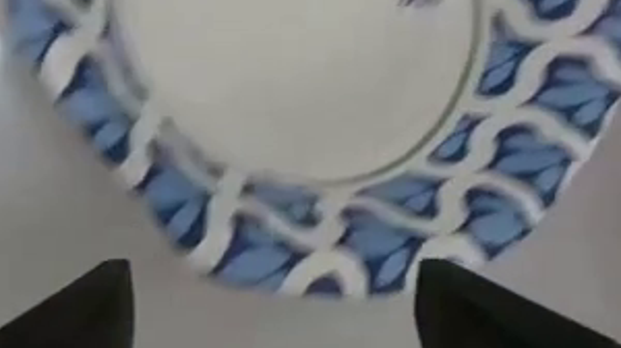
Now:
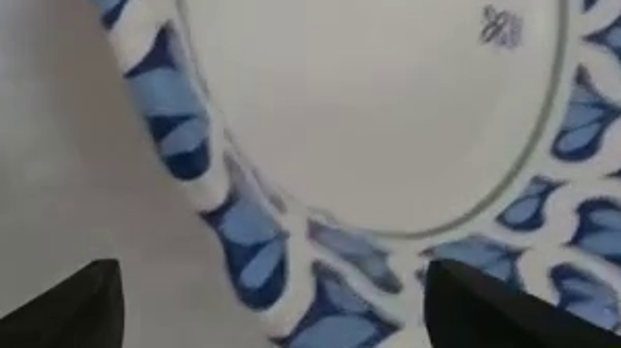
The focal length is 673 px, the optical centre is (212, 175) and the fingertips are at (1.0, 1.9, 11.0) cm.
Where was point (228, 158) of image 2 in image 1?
[155, 143]
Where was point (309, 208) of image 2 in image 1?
[251, 170]
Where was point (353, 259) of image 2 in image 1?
[281, 206]
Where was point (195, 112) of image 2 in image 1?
[113, 115]
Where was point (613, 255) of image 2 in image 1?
[521, 172]
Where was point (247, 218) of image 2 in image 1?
[172, 186]
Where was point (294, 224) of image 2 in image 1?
[229, 184]
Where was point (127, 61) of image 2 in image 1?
[54, 91]
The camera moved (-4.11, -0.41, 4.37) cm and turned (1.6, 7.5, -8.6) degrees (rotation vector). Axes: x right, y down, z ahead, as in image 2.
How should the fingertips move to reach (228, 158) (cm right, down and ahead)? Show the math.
Same point in image 1: (155, 143)
Lens distortion: small
With the camera's turn undone = (155, 143) rotated by (-1.6, -7.5, 8.6) degrees = (69, 146)
Shift in x = 69 - 228 = -159 px
Pixels from centre = 69 - 212 = -143 px
Depth = (focal length * move right - pixels from centre * move ahead) / shift = (673 * (-4.11) - (-143) * 4.37) / (-159) = (-2766.03 - (-624.91)) / (-159) = -2141.12 / (-159) = 13.5 cm
Right of the camera = (x - centre x) * depth / focal length = (228 - 212) * 13.5 / 673 = 0.3 cm
Down from the camera = (y - centre y) * depth / focal length = (158 - 175) * 13.5 / 673 = -0.3 cm
Offset = (right, down, depth) - fingertips = (0.3, -0.3, 13.5) - (1.0, 1.9, 11.0) = (-0.7, -2.2, 2.5) cm
Between the fingers? no
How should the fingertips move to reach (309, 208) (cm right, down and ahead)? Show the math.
Same point in image 1: (251, 170)
Lens distortion: small
With the camera's turn undone = (251, 170) rotated by (-1.6, -7.5, 8.6) degrees = (162, 188)
Shift in x = 162 - 309 = -147 px
Pixels from centre = 162 - 212 = -50 px
Depth = (focal length * move right - pixels from centre * move ahead) / shift = (673 * (-4.11) - (-50) * 4.37) / (-147) = (-2766.03 - (-218.5)) / (-147) = -2547.53 / (-147) = 17.3 cm
Right of the camera = (x - centre x) * depth / focal length = (309 - 212) * 17.3 / 673 = 2.5 cm
Down from the camera = (y - centre y) * depth / focal length = (208 - 175) * 17.3 / 673 = 0.8 cm
Offset = (right, down, depth) - fingertips = (2.5, 0.8, 17.3) - (1.0, 1.9, 11.0) = (1.5, -1.1, 6.3) cm
Between the fingers? no
